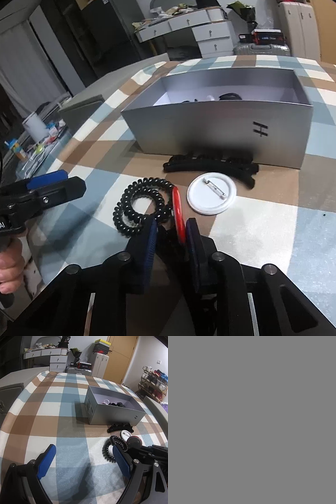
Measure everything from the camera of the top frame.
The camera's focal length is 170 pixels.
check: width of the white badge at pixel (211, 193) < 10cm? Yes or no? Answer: yes
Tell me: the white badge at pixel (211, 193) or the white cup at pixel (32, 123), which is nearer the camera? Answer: the white badge
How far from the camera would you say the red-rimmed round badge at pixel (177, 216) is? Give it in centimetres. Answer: 13cm
